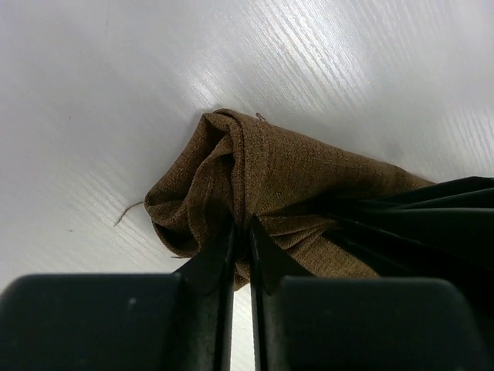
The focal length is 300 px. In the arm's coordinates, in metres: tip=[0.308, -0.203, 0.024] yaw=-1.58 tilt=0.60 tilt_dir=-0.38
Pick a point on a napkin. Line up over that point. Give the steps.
Napkin: pixel (293, 170)
Spot straight below the gripper: (235, 214)
Offset right in the picture ≈ 0.023 m
Offset up in the picture ≈ 0.028 m
Picture right, in the arm's axes = (cos(yaw), sin(yaw)) = (cos(-1.58), sin(-1.58)) = (-0.009, -1.000)
Picture up, in the arm's axes = (-sin(yaw), cos(yaw)) = (1.000, -0.009)
Move = offset right × picture right + offset up × picture up = 0.023 × (-0.009, -1.000) + 0.028 × (1.000, -0.009) = (0.028, -0.023) m
Target = tip + move = (0.308, -0.203) + (0.028, -0.023) = (0.336, -0.226) m
Distance to move = √(0.028² + (-0.023)²) = 0.036 m
Already lined up (within 0.02 m)? 0.036 ≥ 0.02, so no
